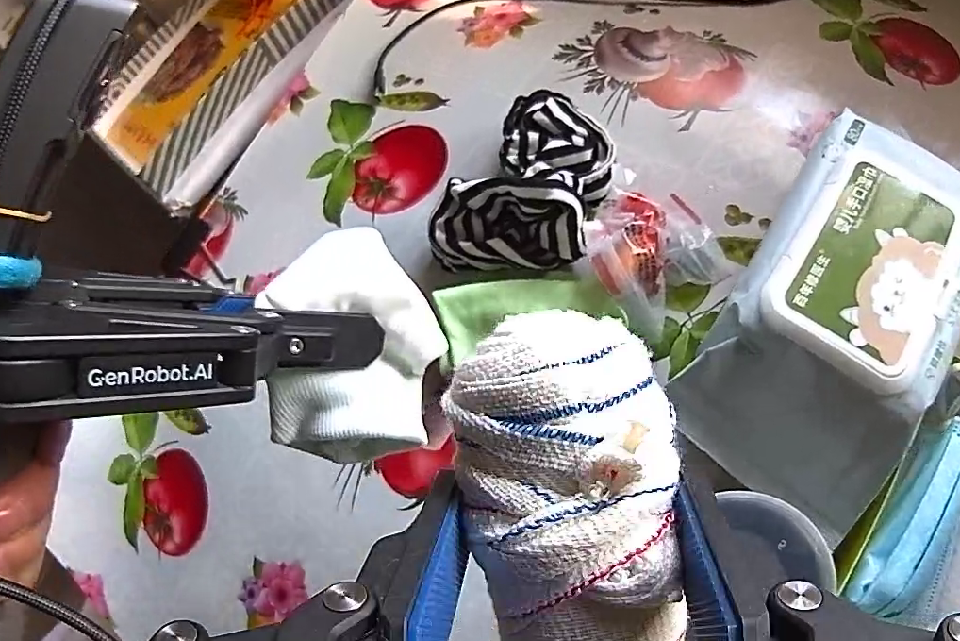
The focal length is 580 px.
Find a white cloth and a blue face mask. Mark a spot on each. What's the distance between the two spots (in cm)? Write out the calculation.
White cloth: pixel (558, 411), depth: about 9.9 cm
Blue face mask: pixel (894, 581), depth: about 17.6 cm
Difference across the image: about 14.6 cm
Depth difference = 17.6 - 9.9 = 7.7 cm
Straight-line distance = sqrt(difference across the image^2 + depth difference^2) = sqrt(14.6^2 + 7.7^2) = 16.5 cm
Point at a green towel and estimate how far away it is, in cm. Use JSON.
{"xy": [470, 312], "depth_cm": 26.8}
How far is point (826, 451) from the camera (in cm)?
19.8
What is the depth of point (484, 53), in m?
0.362
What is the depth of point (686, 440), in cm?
24.7
